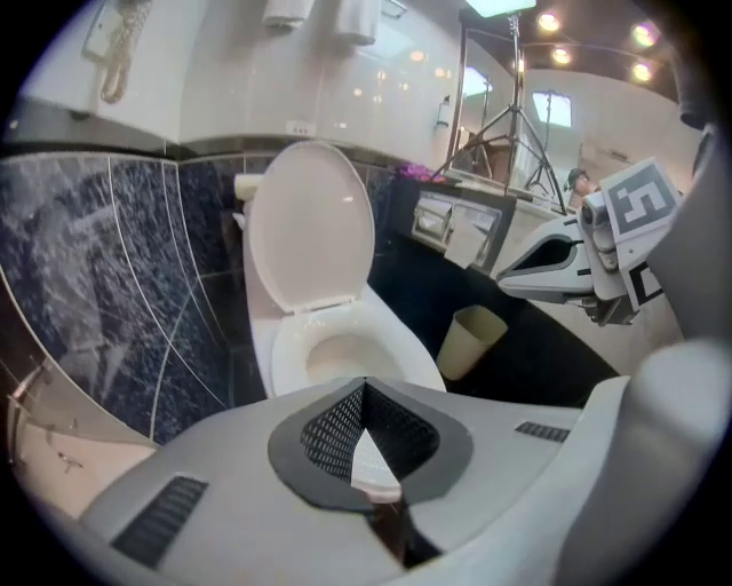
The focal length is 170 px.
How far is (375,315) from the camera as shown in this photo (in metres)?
0.518

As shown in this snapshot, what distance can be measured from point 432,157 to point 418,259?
23.08 inches

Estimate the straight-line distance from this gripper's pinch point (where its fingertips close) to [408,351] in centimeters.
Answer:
35.0

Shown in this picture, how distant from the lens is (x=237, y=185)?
39.2cm

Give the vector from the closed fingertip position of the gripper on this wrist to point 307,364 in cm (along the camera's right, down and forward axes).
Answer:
(-15.1, 13.8, 30.4)

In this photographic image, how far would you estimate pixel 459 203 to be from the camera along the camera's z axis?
0.468m

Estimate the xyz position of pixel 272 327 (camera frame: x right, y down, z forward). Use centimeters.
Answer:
(-24.0, 10.1, 42.7)

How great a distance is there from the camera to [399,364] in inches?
16.16

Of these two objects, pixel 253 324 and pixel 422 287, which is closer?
pixel 253 324

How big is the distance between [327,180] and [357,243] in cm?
19.9

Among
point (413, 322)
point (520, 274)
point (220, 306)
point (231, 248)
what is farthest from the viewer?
point (413, 322)

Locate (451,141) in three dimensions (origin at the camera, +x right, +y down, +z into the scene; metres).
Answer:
(0.476, -0.803, 0.698)

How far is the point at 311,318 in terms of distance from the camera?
1.488ft

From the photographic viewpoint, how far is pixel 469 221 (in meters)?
0.457

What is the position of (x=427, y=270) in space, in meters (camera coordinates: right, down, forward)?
(0.433, -0.132, 1.115)

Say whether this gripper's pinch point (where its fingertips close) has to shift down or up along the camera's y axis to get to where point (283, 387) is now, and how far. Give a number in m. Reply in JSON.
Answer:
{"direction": "down", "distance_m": 0.138}

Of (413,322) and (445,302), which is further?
(413,322)

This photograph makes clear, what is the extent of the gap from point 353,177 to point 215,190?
45.4cm

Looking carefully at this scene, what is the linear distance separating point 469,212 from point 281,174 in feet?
1.739

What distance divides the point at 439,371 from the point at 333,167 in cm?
97.6

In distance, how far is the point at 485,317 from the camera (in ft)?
2.474

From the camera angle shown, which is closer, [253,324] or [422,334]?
[253,324]

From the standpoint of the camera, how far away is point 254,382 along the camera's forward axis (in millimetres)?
660

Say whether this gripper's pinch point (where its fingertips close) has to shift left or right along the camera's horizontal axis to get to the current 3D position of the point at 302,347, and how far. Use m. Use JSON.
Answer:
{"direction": "left", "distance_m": 0.154}

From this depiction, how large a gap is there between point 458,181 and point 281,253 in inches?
37.76

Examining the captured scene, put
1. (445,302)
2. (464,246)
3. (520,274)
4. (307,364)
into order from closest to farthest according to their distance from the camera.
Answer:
(520,274), (307,364), (464,246), (445,302)

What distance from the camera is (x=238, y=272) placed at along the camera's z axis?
594mm
